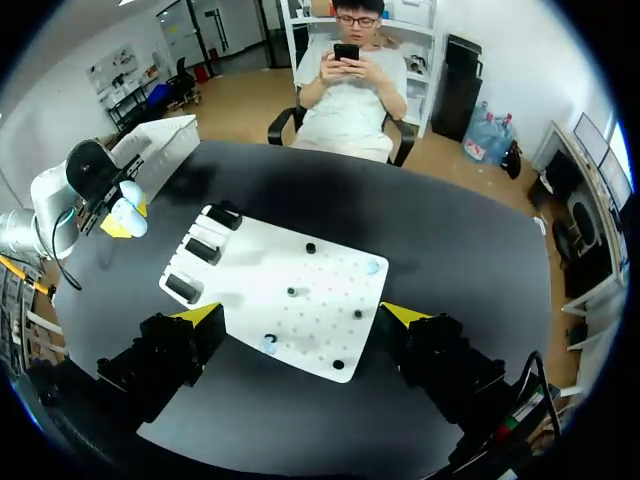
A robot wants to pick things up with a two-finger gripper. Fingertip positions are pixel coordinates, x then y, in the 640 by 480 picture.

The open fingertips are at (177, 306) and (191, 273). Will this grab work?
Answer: Yes

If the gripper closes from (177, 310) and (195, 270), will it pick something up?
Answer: Yes

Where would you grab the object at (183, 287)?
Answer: [[181, 305], [194, 278]]

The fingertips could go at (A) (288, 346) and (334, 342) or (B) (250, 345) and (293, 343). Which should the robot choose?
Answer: B

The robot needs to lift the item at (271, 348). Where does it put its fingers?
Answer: [[257, 344], [284, 343]]

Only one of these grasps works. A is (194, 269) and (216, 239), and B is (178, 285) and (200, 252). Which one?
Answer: A

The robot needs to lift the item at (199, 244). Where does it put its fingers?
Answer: [[200, 268], [215, 243]]

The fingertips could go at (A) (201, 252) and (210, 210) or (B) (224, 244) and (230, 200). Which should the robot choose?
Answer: B

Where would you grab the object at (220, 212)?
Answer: [[219, 232], [234, 209]]

